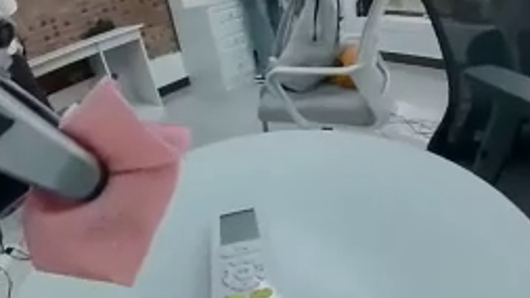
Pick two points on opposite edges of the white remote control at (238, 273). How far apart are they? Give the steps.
Real size ≈ 4.8 cm
Edge pixels: (210, 273), (271, 273)
Size in the image = 271 - 210 = 61 px
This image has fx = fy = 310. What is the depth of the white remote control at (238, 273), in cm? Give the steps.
Distance = focal length × real size / size in the image = 310 × 4.8 / 61 = 24.4 cm
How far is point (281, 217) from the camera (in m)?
0.309
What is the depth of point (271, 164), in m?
0.385
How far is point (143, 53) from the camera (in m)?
2.299
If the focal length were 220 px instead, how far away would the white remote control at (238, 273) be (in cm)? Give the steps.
Distance = focal length × real size / size in the image = 220 × 4.8 / 61 = 17.3 cm
